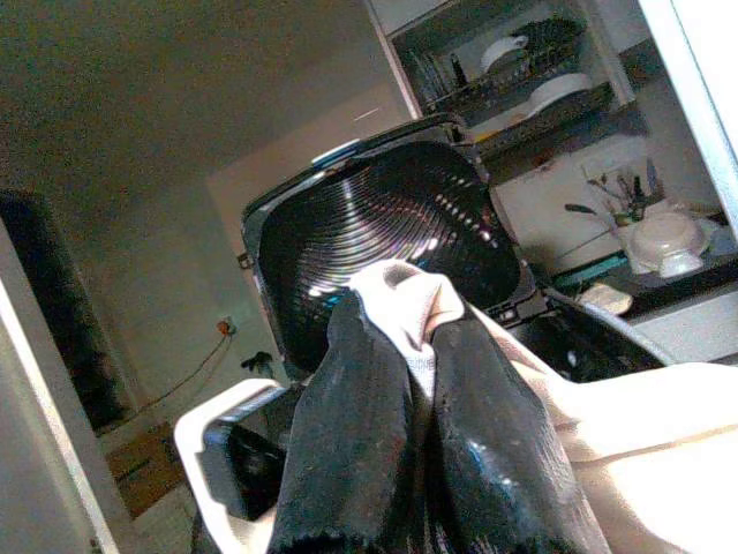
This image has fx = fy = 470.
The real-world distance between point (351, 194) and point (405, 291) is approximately 0.79 m.
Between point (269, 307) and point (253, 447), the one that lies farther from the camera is point (269, 307).
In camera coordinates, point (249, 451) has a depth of 0.16 m.
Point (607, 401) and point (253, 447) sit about 0.12 m from each other.
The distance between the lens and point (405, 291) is 0.08 m.
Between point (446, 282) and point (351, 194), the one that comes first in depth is point (446, 282).
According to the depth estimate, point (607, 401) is 0.10 m from the camera.
